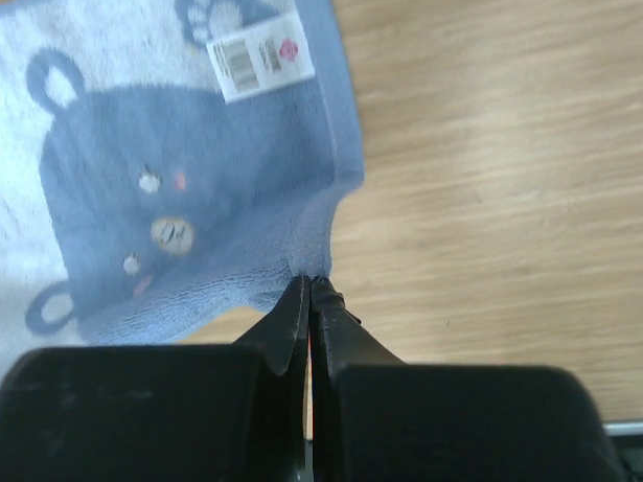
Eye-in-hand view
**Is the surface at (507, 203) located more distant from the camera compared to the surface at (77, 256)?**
no

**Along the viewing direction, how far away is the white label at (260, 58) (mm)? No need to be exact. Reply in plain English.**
About 207 millimeters from the camera.

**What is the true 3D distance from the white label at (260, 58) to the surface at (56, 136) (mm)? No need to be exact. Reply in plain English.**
About 132 millimeters.

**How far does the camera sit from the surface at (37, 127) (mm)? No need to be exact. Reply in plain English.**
About 236 millimeters from the camera.

